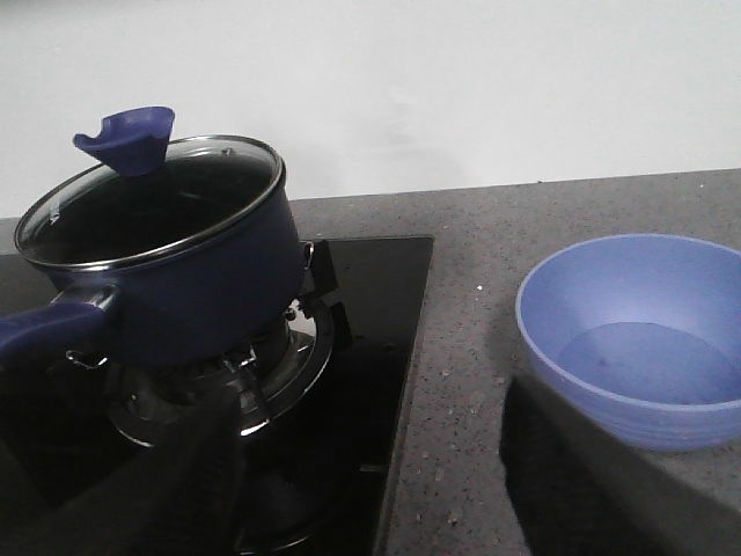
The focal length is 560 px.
(1) Relative to where the hand is now, is the blue bowl at [636, 335] left or right?
Solution: Right.
(2) Along the viewing direction, how far away is the blue bowl at [636, 335]? (in millimeters) No need to be exact.
Solution: 388 millimeters.
